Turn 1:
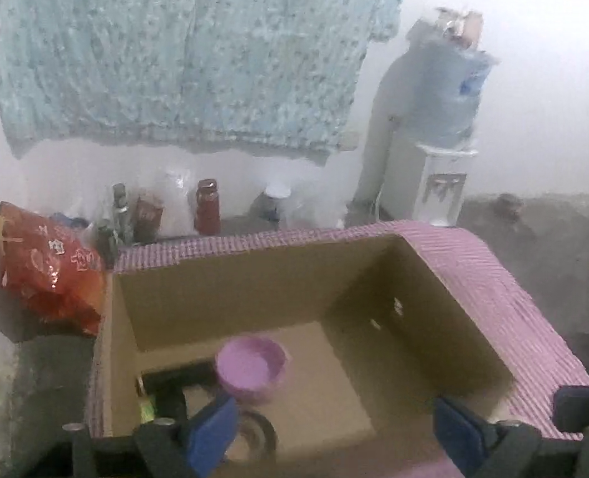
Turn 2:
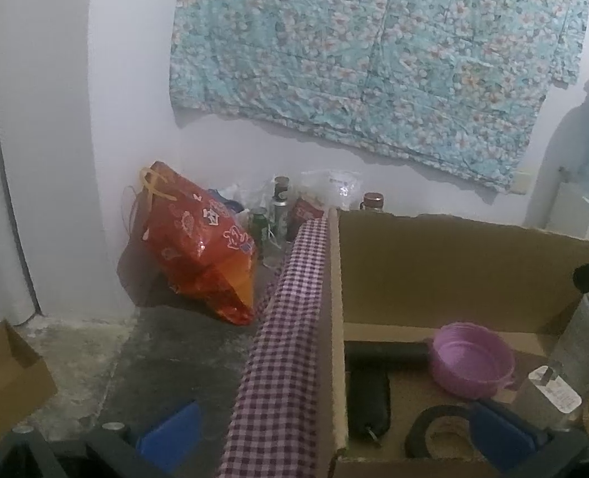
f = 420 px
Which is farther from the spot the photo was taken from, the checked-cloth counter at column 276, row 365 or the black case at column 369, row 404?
The checked-cloth counter is further.
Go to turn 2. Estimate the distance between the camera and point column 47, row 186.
It's 2.7 ft away.
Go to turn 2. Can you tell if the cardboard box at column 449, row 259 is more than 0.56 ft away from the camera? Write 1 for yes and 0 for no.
1
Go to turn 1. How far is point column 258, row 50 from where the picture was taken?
Roughly 4.3 ft.
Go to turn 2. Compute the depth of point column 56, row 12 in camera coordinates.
2.2 ft.
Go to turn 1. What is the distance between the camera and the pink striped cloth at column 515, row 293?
Roughly 1.8 ft from the viewpoint.
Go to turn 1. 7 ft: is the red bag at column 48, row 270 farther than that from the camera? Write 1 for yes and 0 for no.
0
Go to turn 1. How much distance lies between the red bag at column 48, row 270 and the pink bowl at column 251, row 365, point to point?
It's about 2.5 ft.
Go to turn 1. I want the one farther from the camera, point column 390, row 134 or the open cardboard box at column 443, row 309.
Point column 390, row 134 is further away.
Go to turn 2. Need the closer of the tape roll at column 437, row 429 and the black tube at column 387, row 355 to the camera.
The tape roll is nearer the lens.
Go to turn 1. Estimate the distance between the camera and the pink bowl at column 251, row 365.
Somewhere near 1.3 ft.
